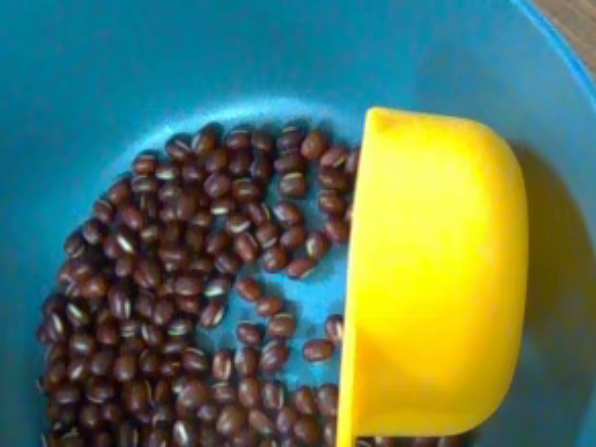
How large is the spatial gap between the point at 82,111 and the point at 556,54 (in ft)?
0.389

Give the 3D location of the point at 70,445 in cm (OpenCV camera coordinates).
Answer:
(-5.7, 5.6, 17.1)

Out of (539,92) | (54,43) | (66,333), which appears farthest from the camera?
(66,333)

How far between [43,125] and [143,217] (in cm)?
3.4

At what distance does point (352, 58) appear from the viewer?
15.8cm

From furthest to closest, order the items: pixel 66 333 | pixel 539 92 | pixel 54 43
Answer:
pixel 66 333 > pixel 54 43 > pixel 539 92

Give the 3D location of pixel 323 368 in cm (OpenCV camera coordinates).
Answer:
(0.7, 3.6, 16.6)

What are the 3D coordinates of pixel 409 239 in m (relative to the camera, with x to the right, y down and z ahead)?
(0.018, 0.003, 0.106)

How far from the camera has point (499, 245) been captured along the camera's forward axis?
108 millimetres

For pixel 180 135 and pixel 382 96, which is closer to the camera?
pixel 382 96

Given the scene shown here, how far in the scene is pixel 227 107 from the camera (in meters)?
0.182

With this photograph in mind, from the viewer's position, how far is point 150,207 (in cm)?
18.4

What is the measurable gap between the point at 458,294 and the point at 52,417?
119 millimetres

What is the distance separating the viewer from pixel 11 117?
0.539 feet

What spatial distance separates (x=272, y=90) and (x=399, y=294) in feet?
0.293

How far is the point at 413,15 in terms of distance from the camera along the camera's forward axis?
134 mm

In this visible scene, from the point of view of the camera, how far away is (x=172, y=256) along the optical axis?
179mm

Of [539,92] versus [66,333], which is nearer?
[539,92]

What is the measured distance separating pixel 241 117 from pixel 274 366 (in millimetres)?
67

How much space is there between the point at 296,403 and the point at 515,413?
0.053 meters

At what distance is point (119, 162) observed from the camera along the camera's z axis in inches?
7.42

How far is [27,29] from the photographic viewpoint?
6.04 inches

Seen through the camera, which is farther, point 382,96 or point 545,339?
point 382,96
